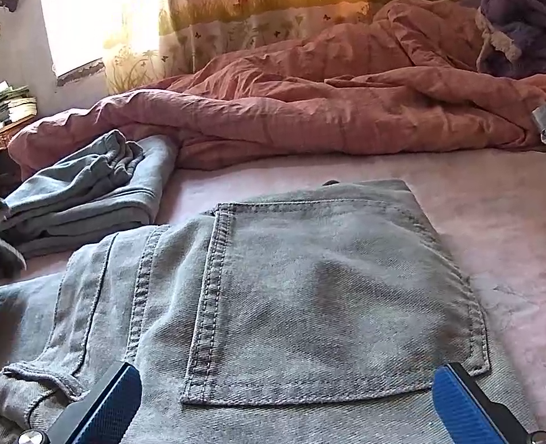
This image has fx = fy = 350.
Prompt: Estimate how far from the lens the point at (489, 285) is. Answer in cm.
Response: Depth: 20.9 cm.

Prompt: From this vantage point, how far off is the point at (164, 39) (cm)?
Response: The camera is 123.1 cm from the point at (164, 39).

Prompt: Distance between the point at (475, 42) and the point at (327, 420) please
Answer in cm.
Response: Looks like 96.8 cm.

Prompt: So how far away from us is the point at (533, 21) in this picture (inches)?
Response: Around 20.8 in.

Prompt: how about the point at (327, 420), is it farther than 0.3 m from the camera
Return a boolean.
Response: false

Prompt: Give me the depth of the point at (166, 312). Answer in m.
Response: 0.181 m, roughly.

